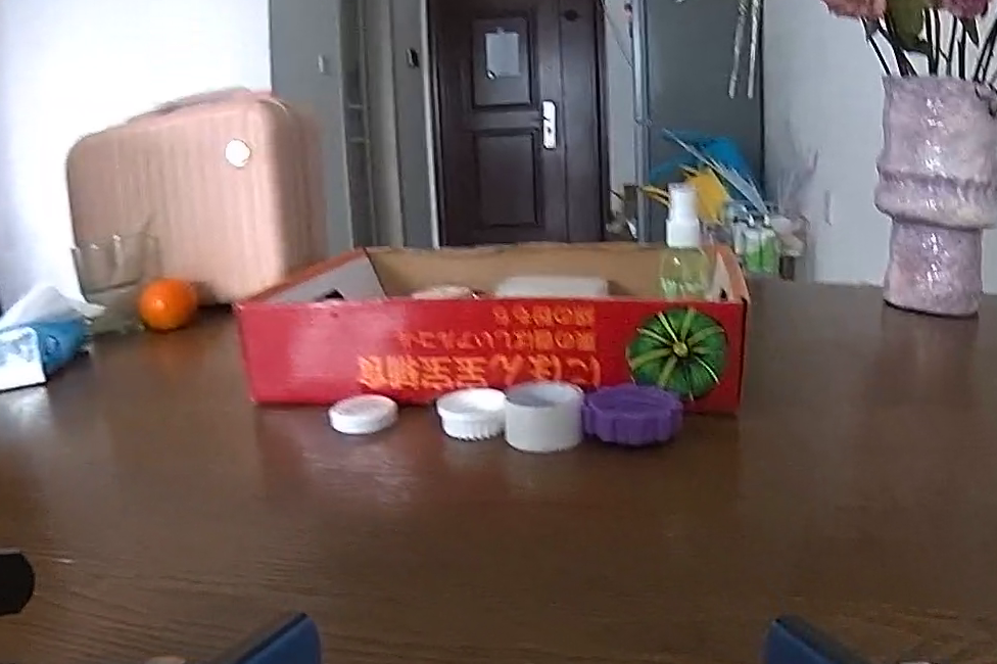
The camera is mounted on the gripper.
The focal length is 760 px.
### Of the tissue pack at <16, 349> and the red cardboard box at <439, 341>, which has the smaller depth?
The red cardboard box.

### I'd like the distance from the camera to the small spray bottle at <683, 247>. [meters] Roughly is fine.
0.47 meters.

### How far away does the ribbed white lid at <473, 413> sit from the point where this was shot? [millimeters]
417 millimeters.

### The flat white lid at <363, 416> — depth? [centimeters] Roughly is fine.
43 centimeters.

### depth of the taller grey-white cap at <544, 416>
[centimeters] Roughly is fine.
39 centimeters.

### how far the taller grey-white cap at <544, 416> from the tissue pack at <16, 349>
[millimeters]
513 millimeters.

